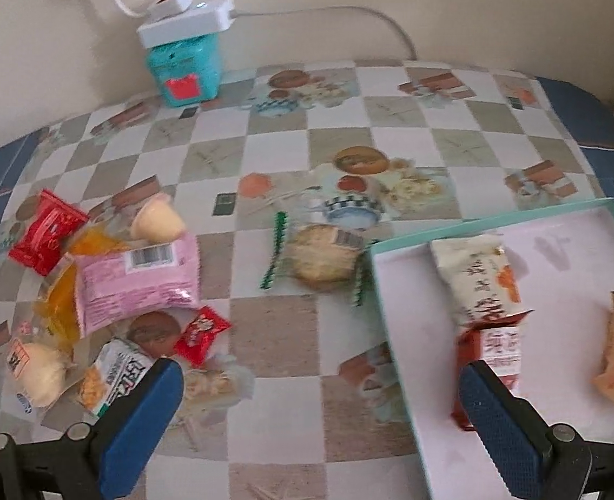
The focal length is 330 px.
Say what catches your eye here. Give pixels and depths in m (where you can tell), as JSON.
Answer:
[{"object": "teal-rimmed tray", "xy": [426, 450], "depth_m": 0.179}, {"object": "white power strip", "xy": [190, 24], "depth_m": 0.291}, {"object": "white packet", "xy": [472, 276], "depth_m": 0.218}, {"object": "round bun", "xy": [39, 371]}, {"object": "round cracker pack", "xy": [319, 252], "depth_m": 0.238}, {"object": "red packet", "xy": [46, 239], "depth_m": 0.256}]

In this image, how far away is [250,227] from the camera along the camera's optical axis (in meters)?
0.28

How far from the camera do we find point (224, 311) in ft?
0.80

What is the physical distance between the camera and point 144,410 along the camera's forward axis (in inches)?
3.03

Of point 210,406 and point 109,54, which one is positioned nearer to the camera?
point 210,406

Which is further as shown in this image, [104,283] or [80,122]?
[80,122]

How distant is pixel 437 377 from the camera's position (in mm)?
203

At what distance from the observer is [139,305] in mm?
214

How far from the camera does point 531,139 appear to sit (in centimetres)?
31.5

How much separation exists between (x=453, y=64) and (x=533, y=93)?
0.13 meters

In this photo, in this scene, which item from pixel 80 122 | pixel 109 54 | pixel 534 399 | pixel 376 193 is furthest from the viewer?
pixel 80 122

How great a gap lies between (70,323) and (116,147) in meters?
0.24

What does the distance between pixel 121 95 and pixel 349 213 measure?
1.344 ft

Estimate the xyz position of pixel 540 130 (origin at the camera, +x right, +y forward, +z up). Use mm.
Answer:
(293, 324, 155)

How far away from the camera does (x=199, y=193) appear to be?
301mm

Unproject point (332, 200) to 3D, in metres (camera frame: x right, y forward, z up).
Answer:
(0.022, 0.286, 0.043)

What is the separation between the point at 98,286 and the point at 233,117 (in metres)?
0.24

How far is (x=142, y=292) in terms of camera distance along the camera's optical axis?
21.3cm
